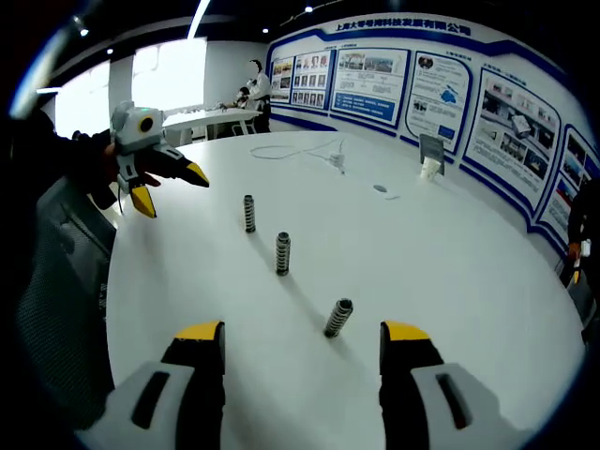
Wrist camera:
Q: How far off is the spot at pixel [302, 172] from the spot at pixel [163, 297]? I need it in inches.
A: 16.4 inches.
Q: How far into the scene is the spot at pixel [377, 154], counting from the camera? I need it in inches.
A: 31.1 inches.
Q: Let me know the depth of the spot at pixel [227, 379]. I need it in inches.
A: 5.1 inches.
Q: Can you tell me whether the spot at pixel [438, 333] or the spot at pixel [281, 67] is closer to the camera?
A: The spot at pixel [438, 333].
